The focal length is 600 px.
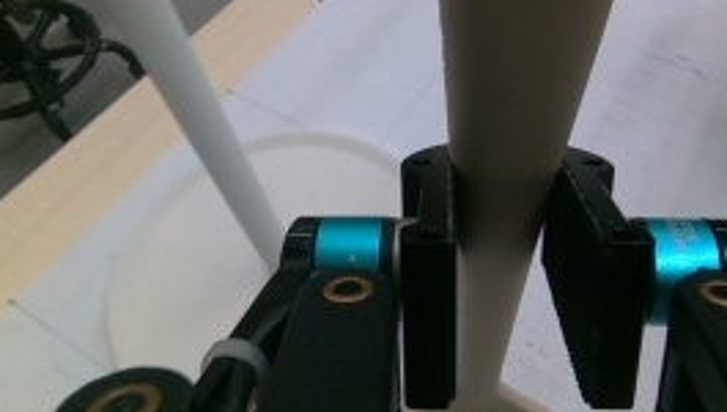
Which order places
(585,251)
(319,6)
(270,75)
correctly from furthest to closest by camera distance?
(319,6)
(270,75)
(585,251)

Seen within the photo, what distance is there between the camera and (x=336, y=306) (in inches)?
2.70

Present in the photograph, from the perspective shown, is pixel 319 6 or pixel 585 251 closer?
pixel 585 251

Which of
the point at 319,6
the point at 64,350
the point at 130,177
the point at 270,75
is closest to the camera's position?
the point at 64,350

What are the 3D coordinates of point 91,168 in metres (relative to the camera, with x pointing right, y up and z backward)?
(-0.197, 0.028, -0.466)

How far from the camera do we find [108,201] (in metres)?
0.44

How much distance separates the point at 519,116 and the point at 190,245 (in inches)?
13.46

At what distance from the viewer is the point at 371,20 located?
50.3 cm

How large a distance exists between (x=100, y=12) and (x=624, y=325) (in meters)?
1.66

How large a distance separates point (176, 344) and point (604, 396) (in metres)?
0.32

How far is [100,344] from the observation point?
37.9 cm

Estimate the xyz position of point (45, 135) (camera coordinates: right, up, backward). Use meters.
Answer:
(-0.659, 0.150, -1.339)

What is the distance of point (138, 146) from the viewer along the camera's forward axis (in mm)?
469

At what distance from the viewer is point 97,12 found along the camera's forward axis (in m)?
1.52

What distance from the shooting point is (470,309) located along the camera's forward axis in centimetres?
13.5

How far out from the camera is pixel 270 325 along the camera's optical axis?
0.245 ft

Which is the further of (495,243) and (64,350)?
(64,350)

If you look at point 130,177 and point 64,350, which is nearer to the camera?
point 64,350

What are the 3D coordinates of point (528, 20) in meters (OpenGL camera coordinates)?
(0.020, 0.022, -0.068)

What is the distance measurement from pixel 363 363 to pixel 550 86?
43 millimetres

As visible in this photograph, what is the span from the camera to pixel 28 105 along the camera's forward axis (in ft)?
3.93

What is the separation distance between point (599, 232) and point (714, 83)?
17.46 inches

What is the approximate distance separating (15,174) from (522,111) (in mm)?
1415
